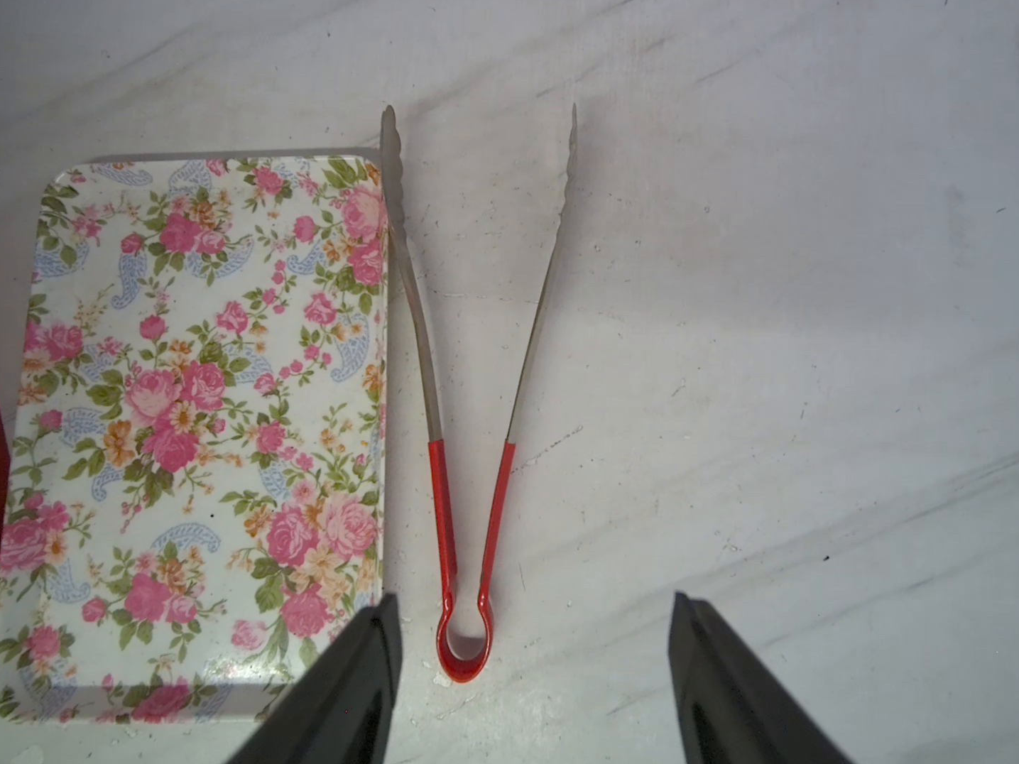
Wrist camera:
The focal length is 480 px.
Could you tell me the width of the floral tray? Measure in m. Number only.
Answer:
0.211
